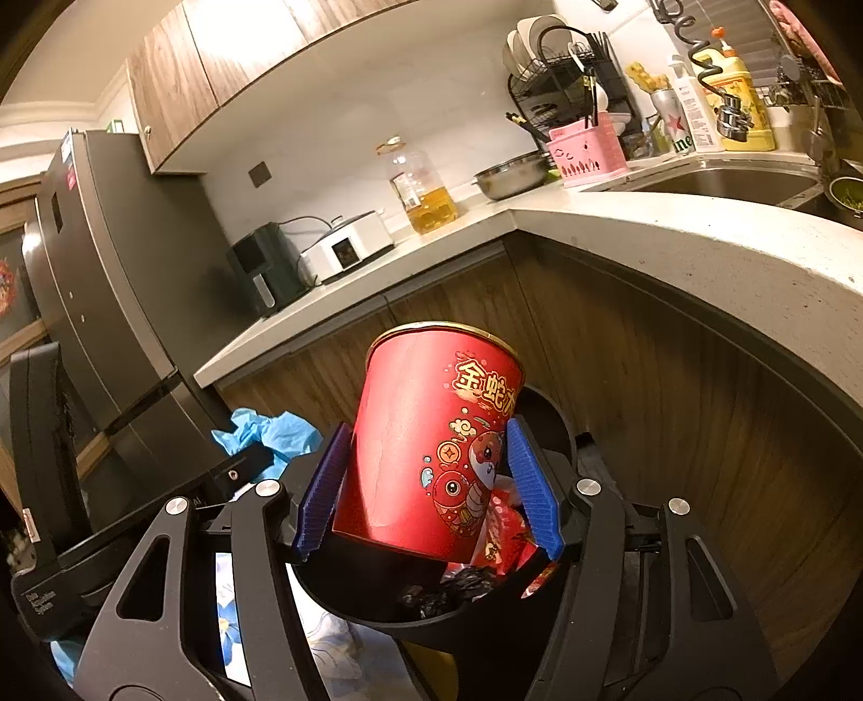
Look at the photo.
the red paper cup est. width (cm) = 5
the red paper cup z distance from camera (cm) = 11
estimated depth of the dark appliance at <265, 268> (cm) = 101
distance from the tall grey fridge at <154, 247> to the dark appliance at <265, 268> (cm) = 42
